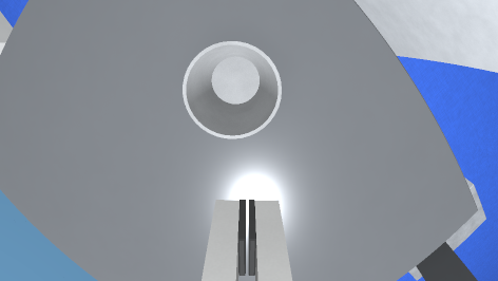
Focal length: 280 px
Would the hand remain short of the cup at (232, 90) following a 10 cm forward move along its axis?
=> Yes
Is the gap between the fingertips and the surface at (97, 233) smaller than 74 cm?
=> Yes
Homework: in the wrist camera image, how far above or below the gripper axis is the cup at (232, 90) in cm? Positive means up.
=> 1.2
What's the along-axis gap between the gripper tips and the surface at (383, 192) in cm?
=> 20.8
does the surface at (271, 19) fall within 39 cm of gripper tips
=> Yes
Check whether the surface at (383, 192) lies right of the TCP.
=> Yes
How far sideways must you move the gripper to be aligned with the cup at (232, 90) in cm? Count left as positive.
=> 1.6
